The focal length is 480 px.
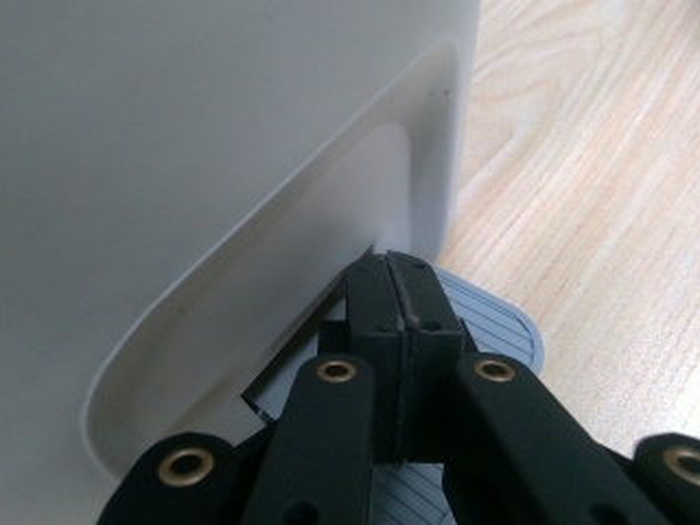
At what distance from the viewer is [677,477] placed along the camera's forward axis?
0.050 metres

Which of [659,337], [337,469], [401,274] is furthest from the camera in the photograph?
[659,337]

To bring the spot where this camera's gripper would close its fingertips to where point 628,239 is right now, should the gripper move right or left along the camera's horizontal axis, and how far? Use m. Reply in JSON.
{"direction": "right", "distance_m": 0.069}

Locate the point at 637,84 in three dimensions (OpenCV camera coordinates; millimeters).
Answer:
(101, -63, 167)

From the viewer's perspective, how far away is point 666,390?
0.107 meters

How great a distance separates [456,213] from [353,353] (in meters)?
0.085

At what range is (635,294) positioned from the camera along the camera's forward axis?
4.78 inches

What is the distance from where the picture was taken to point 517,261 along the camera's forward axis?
13.2 centimetres

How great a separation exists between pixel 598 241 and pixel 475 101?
7.3 cm

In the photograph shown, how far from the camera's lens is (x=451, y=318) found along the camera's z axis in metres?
0.076

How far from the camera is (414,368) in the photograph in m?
0.073

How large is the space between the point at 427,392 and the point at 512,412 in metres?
0.019

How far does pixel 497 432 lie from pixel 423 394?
2.0cm

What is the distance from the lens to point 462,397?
64 millimetres

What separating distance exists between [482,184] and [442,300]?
0.264 ft

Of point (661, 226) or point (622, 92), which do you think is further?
point (622, 92)

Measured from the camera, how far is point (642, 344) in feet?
0.372

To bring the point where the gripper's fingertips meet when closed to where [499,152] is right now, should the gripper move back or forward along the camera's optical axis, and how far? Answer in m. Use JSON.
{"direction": "forward", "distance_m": 0.044}

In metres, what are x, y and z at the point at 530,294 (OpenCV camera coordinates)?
(0.048, 0.008, 0.126)

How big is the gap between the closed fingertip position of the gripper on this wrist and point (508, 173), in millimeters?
67

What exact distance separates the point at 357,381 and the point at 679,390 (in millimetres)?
85

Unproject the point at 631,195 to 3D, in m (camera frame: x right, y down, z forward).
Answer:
(0.082, -0.020, 0.139)

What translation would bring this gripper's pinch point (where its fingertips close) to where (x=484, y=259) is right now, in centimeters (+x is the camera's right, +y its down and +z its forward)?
(3.0, -0.8, 2.1)

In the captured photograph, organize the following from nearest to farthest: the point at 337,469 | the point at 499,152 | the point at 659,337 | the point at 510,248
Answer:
the point at 337,469
the point at 659,337
the point at 510,248
the point at 499,152

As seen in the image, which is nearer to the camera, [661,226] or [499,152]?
[661,226]

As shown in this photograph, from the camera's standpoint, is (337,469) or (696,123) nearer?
(337,469)

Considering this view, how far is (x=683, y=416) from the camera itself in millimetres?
103
